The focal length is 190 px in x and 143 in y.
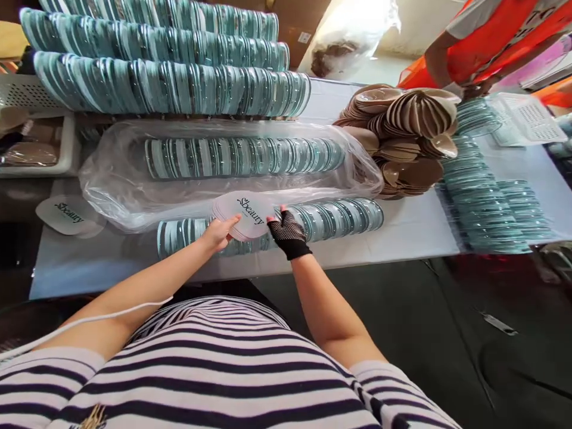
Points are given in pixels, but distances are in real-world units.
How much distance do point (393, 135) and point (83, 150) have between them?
106.0 centimetres

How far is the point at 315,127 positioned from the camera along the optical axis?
659 millimetres

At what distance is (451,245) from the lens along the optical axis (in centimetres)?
94.7

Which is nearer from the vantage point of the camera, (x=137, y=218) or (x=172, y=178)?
(x=137, y=218)

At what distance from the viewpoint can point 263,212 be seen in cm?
45.8

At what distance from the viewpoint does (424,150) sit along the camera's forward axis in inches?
32.03

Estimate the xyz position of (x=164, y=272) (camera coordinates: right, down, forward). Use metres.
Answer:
(-0.208, 0.132, 0.293)

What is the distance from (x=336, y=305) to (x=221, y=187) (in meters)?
0.524

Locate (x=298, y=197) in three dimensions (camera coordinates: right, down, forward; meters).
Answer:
(0.032, -0.068, 0.573)

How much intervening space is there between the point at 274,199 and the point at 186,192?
0.293 metres

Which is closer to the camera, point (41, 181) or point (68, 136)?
point (68, 136)

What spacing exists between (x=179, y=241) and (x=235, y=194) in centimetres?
21.1

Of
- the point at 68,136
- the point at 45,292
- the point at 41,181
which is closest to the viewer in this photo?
the point at 45,292

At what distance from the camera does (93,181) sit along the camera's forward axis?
1.338 ft

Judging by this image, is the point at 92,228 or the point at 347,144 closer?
the point at 92,228

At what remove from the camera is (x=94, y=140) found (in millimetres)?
465

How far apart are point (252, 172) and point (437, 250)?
863 mm

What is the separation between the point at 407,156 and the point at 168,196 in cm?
88.1

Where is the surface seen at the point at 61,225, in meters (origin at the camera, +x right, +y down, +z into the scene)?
(-0.630, 0.043, 0.421)

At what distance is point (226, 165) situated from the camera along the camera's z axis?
0.575 m

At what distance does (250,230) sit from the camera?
17.40 inches

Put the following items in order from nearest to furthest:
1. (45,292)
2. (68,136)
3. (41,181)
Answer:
(45,292), (68,136), (41,181)

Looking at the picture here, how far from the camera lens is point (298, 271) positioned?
38.6 cm
